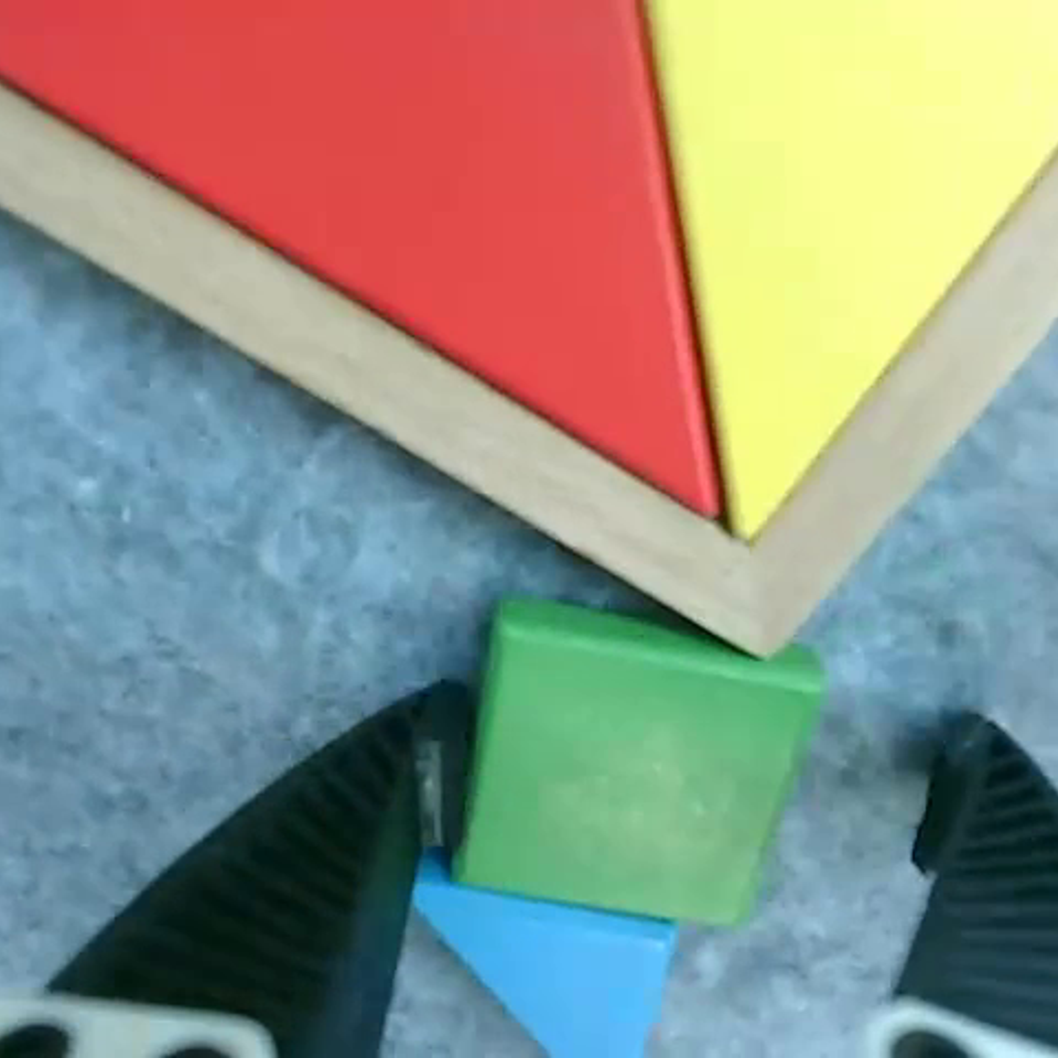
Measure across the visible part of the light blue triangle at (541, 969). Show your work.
Real span ≈ 2.7 cm
Edges: (444, 941), (660, 1004)
Span in the image = √((660 - 444)² + (1004 - 941)²) = 225 px
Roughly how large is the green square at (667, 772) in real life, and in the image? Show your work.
Real span ≈ 3.4 cm
Edges: (478, 739), (788, 793)
Span in the image = √((788 - 478)² + (793 - 739)²) = 315 px
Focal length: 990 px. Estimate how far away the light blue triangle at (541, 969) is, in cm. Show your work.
Depth = focal length · real span / span in the image = 990 · 2.7 / 225 = 11.9 cm
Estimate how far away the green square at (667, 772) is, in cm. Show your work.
Depth = focal length · real span / span in the image = 990 · 3.4 / 315 = 10.7 cm
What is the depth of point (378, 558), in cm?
10.9
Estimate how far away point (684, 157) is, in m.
0.085
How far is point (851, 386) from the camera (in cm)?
9.2
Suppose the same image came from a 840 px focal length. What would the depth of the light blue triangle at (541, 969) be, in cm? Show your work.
Depth = focal length · real span / span in the image = 840 · 2.7 / 225 = 10.1 cm
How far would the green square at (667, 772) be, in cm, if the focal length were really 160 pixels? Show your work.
Depth = focal length · real span / span in the image = 160 · 3.4 / 315 = 1.7 cm
